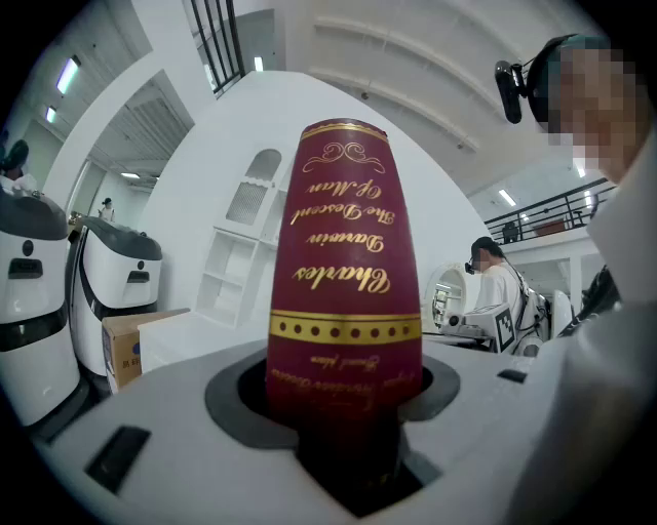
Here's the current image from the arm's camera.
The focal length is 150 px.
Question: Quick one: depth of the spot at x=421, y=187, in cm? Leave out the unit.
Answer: 125.2

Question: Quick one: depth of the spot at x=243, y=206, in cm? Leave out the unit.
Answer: 78.7

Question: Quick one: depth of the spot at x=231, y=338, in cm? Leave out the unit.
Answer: 63.3

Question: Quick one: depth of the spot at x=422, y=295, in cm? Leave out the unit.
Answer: 113.9

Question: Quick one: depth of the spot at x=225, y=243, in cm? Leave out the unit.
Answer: 87.8

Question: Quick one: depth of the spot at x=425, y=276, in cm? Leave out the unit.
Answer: 115.9

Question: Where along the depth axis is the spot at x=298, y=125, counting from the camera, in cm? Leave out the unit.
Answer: 114.4

